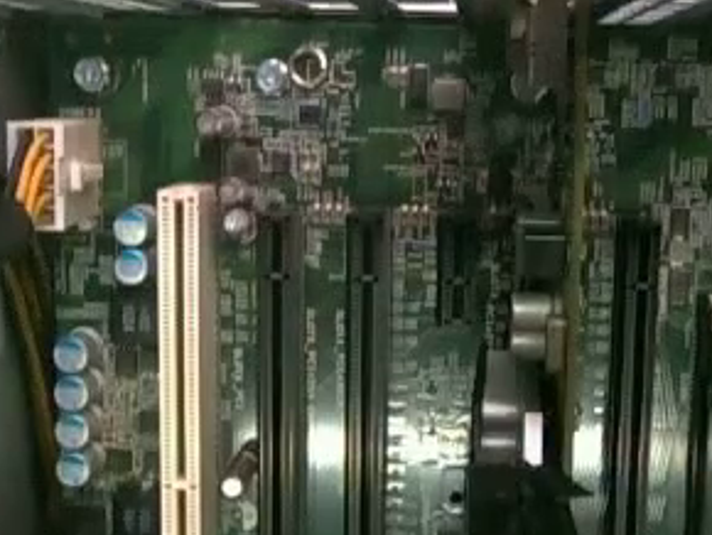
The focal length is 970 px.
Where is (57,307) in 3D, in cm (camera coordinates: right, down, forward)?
(-6.9, 0.9, 23.8)

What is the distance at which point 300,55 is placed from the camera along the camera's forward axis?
0.724ft

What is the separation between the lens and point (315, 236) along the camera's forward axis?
227mm

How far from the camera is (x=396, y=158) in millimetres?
222

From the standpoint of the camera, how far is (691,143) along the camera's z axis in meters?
0.212

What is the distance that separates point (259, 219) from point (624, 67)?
0.295 feet

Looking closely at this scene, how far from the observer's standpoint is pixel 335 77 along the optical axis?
22.1cm

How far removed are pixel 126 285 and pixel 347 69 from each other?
2.83 inches

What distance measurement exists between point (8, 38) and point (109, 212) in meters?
0.045

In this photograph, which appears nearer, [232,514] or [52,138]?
[52,138]

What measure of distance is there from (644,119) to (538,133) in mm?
24

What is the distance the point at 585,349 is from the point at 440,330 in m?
0.034

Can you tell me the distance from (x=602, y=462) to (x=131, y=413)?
4.39 inches

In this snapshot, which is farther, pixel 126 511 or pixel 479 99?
pixel 126 511

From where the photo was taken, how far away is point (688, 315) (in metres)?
0.218

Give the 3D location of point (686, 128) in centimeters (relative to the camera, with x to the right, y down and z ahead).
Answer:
(7.5, -3.1, 21.2)

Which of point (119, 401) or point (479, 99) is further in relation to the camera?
point (119, 401)

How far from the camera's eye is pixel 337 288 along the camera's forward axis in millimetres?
228

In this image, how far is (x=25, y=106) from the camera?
233mm

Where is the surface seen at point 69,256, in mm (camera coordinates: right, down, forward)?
(-66, -3, 236)

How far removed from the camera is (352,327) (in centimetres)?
22.9
